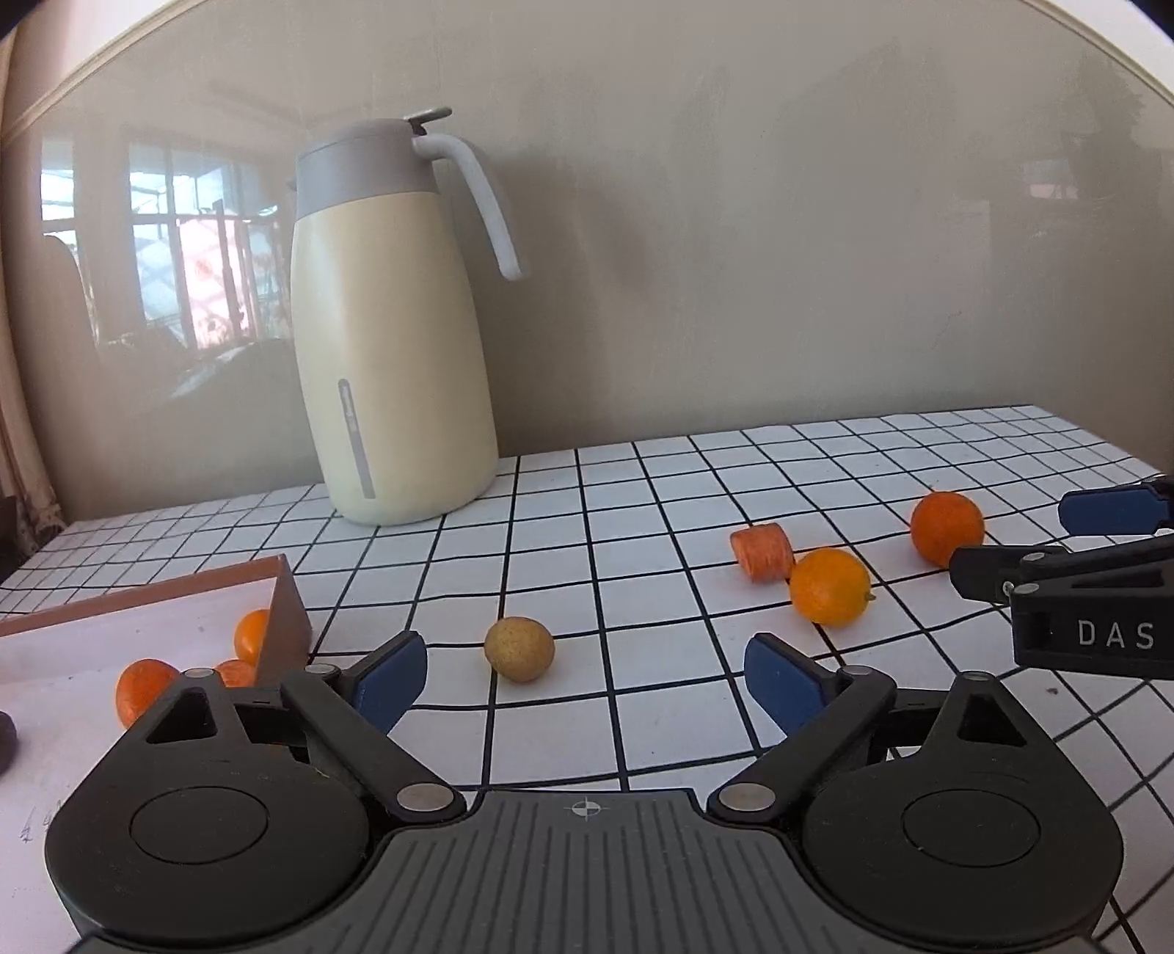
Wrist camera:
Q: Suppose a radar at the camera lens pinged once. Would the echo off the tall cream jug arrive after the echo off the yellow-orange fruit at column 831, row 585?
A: Yes.
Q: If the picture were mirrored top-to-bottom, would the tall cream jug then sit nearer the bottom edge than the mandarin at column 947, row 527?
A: Yes.
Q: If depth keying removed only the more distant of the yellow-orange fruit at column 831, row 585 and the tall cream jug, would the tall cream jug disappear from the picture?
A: Yes.
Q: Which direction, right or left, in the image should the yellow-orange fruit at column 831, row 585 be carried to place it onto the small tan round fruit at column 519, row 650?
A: Left.
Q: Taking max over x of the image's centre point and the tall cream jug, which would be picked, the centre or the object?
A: The centre.
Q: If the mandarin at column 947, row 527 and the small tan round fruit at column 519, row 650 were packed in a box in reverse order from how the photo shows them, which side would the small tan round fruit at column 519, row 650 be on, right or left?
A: Right.
